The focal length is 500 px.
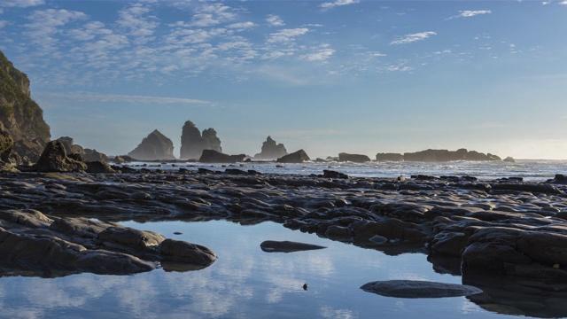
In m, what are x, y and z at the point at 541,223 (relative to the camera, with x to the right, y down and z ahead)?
(6.52, 1.62, 12.61)

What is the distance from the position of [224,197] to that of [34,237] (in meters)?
11.8

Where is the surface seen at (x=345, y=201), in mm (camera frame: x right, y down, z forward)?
(2431, 1662, 19734)

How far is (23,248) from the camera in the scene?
8.90 m

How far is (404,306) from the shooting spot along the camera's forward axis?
21.7 feet

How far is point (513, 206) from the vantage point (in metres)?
18.6

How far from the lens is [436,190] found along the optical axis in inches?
1132

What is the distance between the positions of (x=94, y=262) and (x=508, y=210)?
1353 cm

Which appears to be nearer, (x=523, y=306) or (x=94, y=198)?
(x=523, y=306)

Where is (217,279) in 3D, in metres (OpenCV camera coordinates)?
(-1.04, 1.89, 7.86)

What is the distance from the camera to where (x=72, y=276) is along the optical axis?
7.75m

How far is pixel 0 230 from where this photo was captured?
9352mm

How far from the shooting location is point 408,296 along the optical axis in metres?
7.10

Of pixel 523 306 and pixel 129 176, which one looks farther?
pixel 129 176

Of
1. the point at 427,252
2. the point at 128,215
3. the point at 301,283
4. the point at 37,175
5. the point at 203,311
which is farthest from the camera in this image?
the point at 37,175

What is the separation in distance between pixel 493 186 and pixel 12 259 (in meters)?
29.8

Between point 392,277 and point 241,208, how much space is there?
10589 millimetres

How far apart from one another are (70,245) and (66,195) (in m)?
11.3

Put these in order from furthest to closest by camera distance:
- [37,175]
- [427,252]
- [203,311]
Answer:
[37,175]
[427,252]
[203,311]

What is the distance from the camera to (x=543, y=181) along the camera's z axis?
45.3 metres

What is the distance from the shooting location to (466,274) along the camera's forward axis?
9125mm

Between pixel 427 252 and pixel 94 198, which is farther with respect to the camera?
pixel 94 198

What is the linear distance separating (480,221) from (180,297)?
822 centimetres
